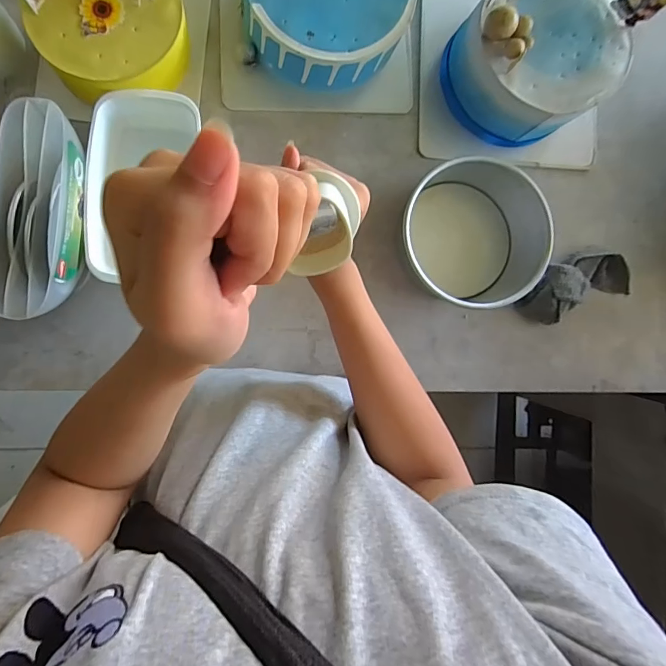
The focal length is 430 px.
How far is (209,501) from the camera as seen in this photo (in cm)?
27.7

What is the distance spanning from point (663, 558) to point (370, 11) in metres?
0.990

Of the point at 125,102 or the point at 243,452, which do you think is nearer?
the point at 243,452

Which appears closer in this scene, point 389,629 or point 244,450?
point 389,629

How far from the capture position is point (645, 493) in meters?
0.874

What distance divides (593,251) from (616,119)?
0.213 meters

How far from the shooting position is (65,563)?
0.758ft

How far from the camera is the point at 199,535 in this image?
25.6 centimetres

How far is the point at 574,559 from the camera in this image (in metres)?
0.267

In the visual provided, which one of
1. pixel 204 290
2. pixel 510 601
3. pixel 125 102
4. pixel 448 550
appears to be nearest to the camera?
pixel 204 290

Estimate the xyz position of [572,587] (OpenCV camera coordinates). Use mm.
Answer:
(112, 118, 235)

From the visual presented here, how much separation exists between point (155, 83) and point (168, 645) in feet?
1.829

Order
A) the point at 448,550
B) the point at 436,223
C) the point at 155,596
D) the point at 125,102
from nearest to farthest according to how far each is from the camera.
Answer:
the point at 155,596 → the point at 448,550 → the point at 125,102 → the point at 436,223

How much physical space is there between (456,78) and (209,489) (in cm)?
58.4

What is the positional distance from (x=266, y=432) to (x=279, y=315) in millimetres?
264

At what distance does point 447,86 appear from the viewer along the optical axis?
23.12 inches

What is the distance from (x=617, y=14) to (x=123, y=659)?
0.757 meters

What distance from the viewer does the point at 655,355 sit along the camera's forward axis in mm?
692

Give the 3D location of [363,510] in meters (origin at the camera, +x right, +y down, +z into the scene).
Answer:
(0.015, 0.097, 0.258)

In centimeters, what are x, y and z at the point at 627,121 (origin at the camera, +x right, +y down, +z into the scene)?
(43.6, -32.1, 65.5)

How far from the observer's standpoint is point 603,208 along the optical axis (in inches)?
26.29

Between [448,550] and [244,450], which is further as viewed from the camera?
[244,450]

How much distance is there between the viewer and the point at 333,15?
1.586 feet
